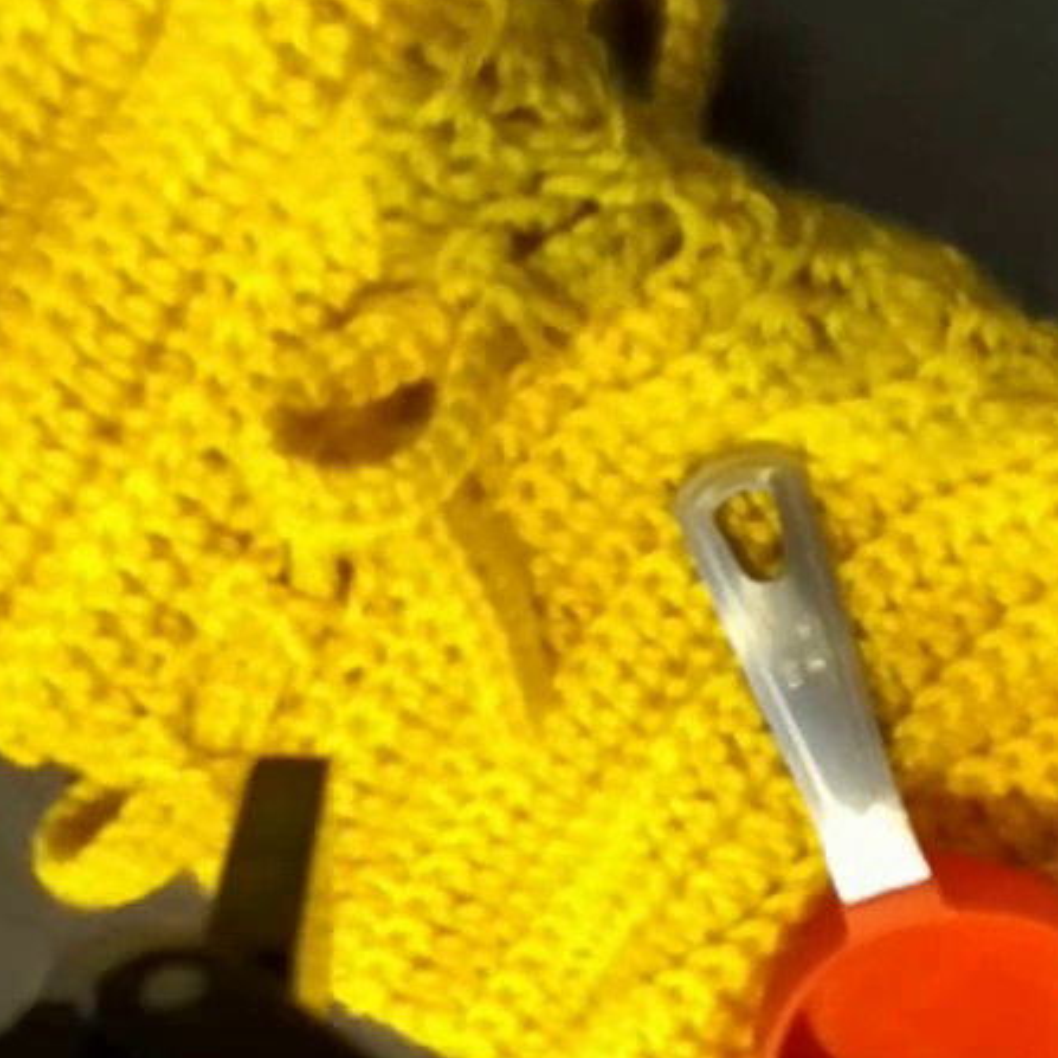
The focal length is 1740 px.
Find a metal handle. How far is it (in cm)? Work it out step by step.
Location: (784, 616)
Opposite edges: (729, 455), (867, 897)
Size in pixels = √((867 − 729)² + (897 − 455)²) = 463 px
True size ≈ 7.1 cm
Distance from the camera = focal length × true size ÷ size in pixels = 1740 × 7.1 ÷ 463 = 26.7 cm
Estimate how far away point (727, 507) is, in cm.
26.9
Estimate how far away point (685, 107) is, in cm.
24.1
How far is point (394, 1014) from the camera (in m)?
0.30
